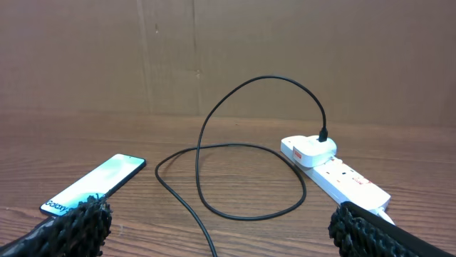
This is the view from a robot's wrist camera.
required lateral move for the phone located at 105,179 ... Left.
gripper advance to level with the phone located at 105,179 ... 24.3 centimetres.
